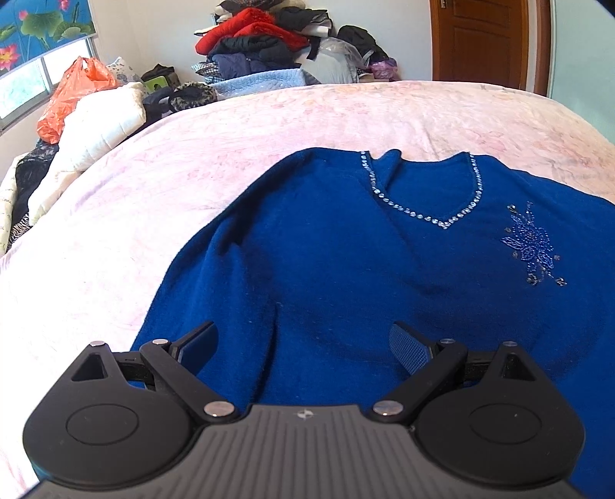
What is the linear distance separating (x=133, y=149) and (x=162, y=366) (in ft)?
2.121

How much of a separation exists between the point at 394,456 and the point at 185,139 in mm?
605

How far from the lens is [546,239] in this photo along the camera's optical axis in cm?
21.4

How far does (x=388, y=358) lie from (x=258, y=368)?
0.279 ft

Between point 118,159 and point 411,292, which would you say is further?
point 118,159

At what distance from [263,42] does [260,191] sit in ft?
5.204

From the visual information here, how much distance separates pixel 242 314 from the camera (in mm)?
199

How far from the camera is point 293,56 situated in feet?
4.813

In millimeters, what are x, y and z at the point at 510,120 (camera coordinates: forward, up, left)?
(412, 265, -403)

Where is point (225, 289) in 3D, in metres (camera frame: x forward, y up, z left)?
(0.213, -0.026, 0.061)

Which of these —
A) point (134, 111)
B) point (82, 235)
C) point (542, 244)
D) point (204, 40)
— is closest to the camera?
point (542, 244)

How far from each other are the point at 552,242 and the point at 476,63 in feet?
7.906

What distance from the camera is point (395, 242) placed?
238mm

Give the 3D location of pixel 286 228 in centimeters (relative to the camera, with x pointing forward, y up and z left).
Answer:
(28.0, 2.6, 1.8)

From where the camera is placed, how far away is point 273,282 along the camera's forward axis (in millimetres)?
236

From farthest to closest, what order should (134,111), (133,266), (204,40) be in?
1. (204,40)
2. (134,111)
3. (133,266)

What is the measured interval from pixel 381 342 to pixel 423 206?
158 millimetres

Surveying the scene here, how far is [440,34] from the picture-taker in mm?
1560

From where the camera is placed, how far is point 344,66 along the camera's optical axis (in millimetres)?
1581

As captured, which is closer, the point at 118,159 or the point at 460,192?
the point at 460,192

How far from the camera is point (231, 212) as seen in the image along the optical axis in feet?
0.921

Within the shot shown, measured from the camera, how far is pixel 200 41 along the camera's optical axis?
1.492m

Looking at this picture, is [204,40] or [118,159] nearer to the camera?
[118,159]
